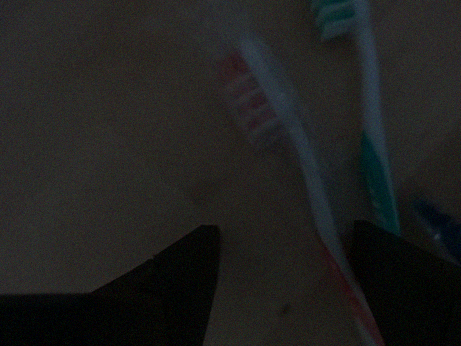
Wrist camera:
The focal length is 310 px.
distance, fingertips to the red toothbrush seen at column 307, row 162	2.5 centimetres
